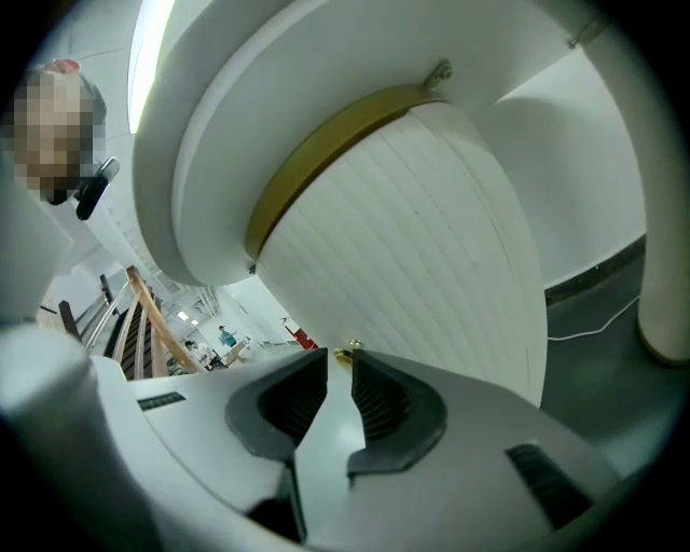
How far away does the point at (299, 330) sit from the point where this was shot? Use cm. ~165 centimeters
